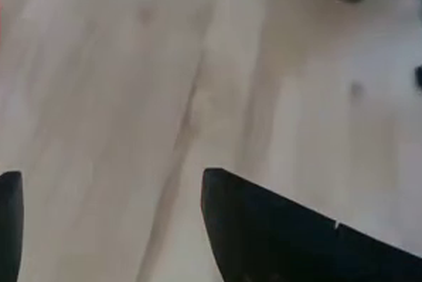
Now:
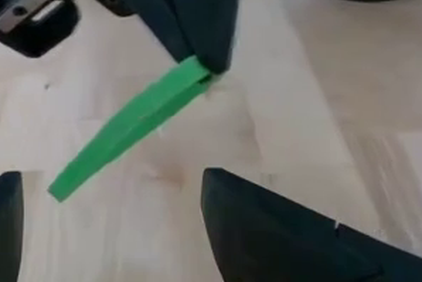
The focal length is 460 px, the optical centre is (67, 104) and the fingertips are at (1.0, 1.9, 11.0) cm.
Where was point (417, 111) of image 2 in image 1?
[300, 68]
